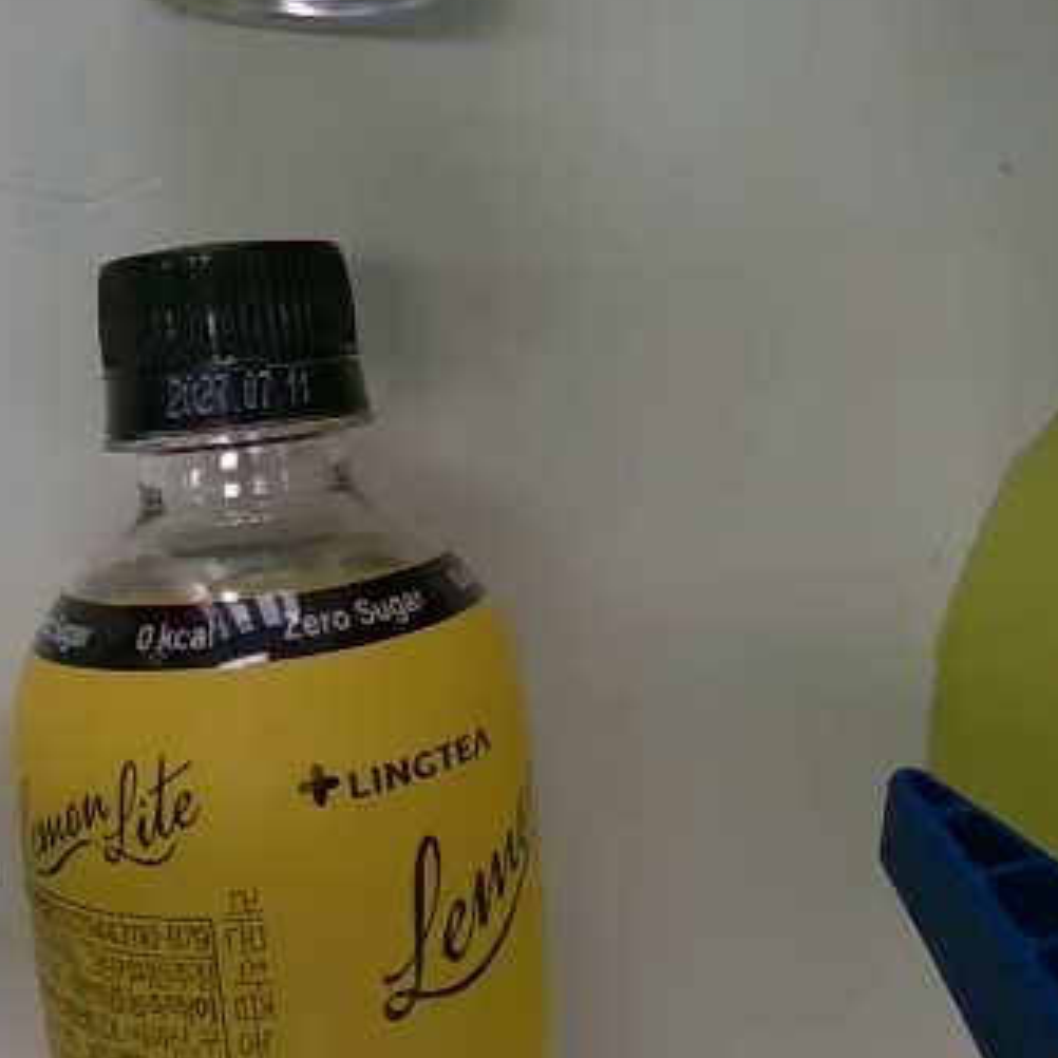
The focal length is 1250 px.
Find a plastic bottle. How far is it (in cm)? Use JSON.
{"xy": [299, 936], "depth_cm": 12.6}
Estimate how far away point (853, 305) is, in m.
0.216
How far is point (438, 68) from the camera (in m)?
0.190
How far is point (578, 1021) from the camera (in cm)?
20.8
